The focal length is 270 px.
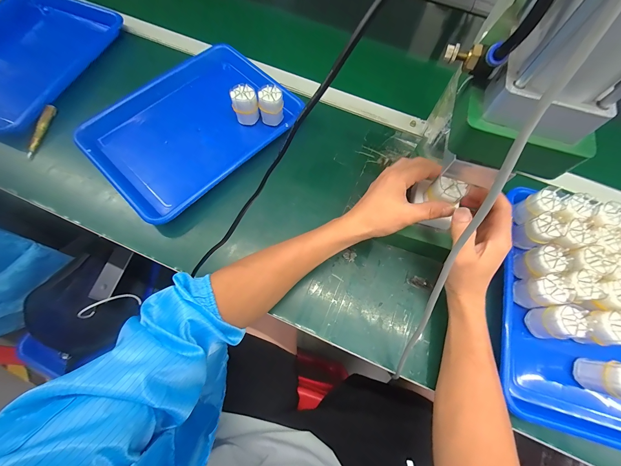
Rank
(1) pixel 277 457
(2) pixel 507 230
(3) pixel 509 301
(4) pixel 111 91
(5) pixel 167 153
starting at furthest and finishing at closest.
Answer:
1. (4) pixel 111 91
2. (5) pixel 167 153
3. (1) pixel 277 457
4. (3) pixel 509 301
5. (2) pixel 507 230

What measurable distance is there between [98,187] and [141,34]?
1.214ft

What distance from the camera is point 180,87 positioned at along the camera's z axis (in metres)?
0.519

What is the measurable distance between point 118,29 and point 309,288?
649mm

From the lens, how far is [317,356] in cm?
96.4

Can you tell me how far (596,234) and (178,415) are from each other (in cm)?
55.8

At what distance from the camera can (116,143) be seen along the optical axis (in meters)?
0.470

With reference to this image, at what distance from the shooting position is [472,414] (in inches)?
11.38

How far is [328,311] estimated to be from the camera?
0.382 meters

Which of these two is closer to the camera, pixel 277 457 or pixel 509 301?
pixel 509 301

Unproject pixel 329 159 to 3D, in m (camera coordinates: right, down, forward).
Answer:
(0.034, -0.130, 0.475)

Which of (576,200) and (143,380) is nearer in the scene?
(143,380)

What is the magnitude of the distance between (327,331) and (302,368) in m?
0.623

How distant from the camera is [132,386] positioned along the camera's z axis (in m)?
0.229

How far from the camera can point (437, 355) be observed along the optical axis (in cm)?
35.5

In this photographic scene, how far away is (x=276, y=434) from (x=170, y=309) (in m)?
0.291

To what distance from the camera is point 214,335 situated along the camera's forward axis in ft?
0.992

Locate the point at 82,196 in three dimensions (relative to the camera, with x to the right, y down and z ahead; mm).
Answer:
(-378, -61, 442)

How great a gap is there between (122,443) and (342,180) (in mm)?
415

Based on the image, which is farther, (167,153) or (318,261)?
(167,153)

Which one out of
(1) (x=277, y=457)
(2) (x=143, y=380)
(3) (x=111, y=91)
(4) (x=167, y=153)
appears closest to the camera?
(2) (x=143, y=380)

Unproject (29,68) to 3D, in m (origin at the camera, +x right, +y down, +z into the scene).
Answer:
(-0.663, -0.387, 0.629)

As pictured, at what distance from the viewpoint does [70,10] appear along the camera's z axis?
65.7cm
